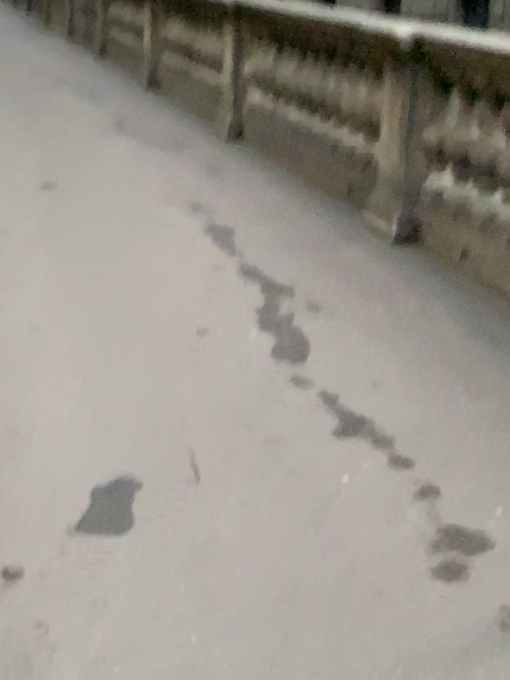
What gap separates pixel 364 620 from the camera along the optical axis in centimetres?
261

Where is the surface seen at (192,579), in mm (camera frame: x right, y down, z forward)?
(-149, 574, 2766)

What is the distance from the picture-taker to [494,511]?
306cm

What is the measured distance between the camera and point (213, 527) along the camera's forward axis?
300cm

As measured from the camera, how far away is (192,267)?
4758 mm

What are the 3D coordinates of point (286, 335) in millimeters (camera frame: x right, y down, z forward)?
(119, -20, 4202)

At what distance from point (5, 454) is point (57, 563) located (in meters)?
0.63

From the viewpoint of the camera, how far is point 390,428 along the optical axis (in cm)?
354

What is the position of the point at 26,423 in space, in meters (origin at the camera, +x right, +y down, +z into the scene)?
(-0.71, 0.26, 3.53)

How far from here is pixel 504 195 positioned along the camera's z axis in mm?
4747

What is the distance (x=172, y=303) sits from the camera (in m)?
4.41

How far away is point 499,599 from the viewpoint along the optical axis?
268 centimetres

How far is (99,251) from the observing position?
4.88 meters
